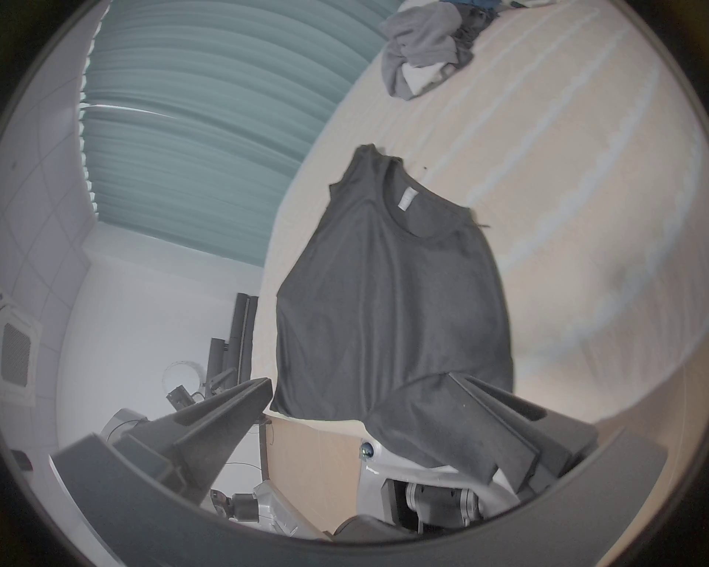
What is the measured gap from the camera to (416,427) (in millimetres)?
146

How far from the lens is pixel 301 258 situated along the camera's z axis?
0.55 meters

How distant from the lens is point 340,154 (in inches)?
21.44

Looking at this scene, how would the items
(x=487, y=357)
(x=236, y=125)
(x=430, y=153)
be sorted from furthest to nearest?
(x=236, y=125) > (x=430, y=153) > (x=487, y=357)

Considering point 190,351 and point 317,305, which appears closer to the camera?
point 317,305

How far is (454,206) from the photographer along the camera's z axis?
7.17 inches

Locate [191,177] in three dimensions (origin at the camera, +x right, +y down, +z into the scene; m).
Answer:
(-1.537, -1.005, 1.313)

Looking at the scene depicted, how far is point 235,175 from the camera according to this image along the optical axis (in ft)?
4.71

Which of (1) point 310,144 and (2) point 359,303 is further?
(1) point 310,144

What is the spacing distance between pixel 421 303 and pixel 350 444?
98.4cm

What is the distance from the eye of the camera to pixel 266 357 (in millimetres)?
685

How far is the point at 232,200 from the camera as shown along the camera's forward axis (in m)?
1.65

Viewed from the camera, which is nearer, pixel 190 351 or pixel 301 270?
pixel 301 270

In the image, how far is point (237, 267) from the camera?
240.3cm

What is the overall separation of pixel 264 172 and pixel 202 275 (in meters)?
1.60

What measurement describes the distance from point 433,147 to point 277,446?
2.49 metres

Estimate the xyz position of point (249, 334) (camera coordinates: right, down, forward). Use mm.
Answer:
(-1283, 630, 2115)

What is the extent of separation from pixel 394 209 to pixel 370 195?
0.248 ft

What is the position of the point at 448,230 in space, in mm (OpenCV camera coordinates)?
(98, -54, 181)

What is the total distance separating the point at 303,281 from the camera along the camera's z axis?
48.7cm

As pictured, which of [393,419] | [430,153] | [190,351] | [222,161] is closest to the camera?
[393,419]

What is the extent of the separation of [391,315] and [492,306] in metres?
0.11

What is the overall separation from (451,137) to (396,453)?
1.283 feet
